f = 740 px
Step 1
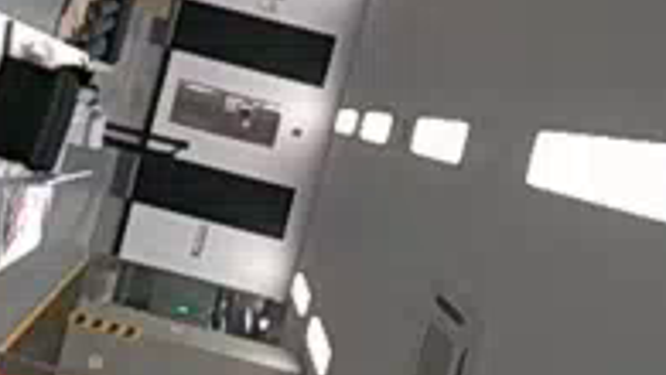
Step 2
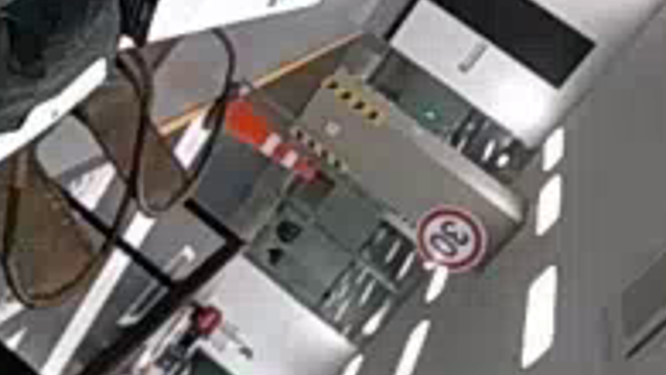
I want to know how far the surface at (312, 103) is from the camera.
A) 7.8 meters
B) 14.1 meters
A) 7.8 meters

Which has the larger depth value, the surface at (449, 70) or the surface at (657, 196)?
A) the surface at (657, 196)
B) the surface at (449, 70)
B) the surface at (449, 70)

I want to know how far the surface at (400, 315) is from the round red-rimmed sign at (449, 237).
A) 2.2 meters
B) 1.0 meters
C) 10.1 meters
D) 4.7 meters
D) 4.7 meters

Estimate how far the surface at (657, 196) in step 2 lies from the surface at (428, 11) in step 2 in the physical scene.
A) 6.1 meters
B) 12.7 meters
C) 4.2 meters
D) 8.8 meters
C) 4.2 meters

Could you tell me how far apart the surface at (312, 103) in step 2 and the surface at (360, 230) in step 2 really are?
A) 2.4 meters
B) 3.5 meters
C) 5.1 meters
A) 2.4 meters

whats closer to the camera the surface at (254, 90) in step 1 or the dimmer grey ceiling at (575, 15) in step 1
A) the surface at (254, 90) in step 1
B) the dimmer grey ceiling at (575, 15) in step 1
B) the dimmer grey ceiling at (575, 15) in step 1

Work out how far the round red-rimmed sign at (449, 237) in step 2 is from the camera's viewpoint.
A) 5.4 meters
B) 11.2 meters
A) 5.4 meters

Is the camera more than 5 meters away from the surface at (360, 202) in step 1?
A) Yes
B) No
A) Yes

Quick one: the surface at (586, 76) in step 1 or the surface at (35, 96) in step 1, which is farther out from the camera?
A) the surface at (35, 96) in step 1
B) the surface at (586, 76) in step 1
B) the surface at (586, 76) in step 1

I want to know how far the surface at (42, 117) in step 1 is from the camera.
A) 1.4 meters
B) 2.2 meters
A) 1.4 meters

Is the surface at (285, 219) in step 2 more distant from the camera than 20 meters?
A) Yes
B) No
B) No

